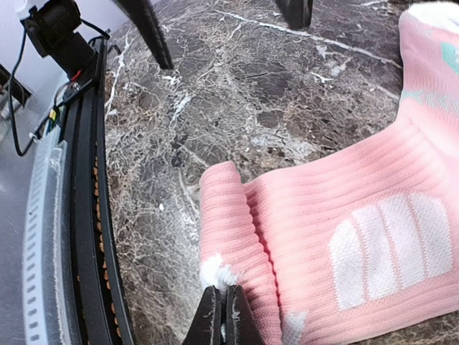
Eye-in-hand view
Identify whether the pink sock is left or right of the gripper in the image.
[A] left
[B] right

[B]

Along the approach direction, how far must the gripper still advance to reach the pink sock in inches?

0.3 inches

